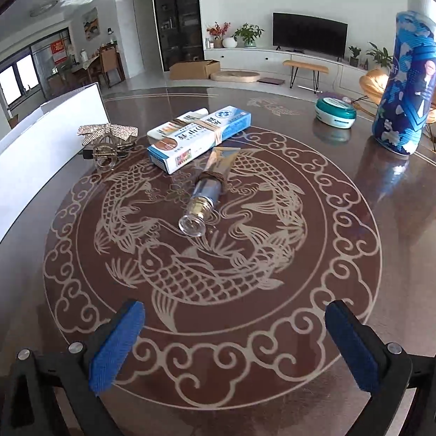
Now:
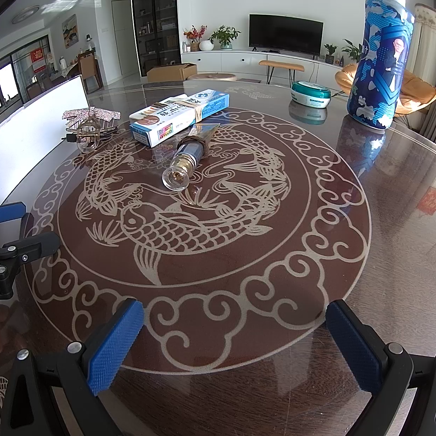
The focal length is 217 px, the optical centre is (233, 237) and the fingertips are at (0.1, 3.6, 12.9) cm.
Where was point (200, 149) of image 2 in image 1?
[217, 187]
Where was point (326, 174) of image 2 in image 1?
[344, 217]
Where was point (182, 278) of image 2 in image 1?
[196, 328]
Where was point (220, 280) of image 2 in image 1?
[230, 333]
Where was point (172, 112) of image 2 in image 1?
[191, 135]
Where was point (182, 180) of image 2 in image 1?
[199, 227]
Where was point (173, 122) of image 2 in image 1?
[191, 148]
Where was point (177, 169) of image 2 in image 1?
[193, 218]
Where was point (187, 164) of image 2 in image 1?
[203, 209]
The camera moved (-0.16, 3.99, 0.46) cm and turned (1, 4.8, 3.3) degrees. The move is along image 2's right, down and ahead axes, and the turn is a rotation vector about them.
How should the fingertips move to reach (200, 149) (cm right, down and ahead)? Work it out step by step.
Match in image 1: (217, 187)
Lens distortion: too large to triangulate
Depth by eye ≈ 18.0 cm
Right of the camera ≈ -3.0 cm
Down from the camera ≈ -7.9 cm
From the fingertips = (right, down, depth) − fingertips = (-3.0, -7.9, 18.0) − (0.1, 3.6, 12.9) = (-3.1, -11.5, 5.1) cm
Between the fingers? no
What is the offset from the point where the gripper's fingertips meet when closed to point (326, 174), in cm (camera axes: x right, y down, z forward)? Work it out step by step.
Match in image 1: (344, 217)
Lens distortion: too large to triangulate
Depth by eye ≈ 18.8 cm
Right of the camera ≈ 8.9 cm
Down from the camera ≈ -6.1 cm
From the fingertips = (right, down, depth) − fingertips = (8.9, -6.1, 18.8) − (0.1, 3.6, 12.9) = (8.8, -9.7, 5.9) cm
Between the fingers? no
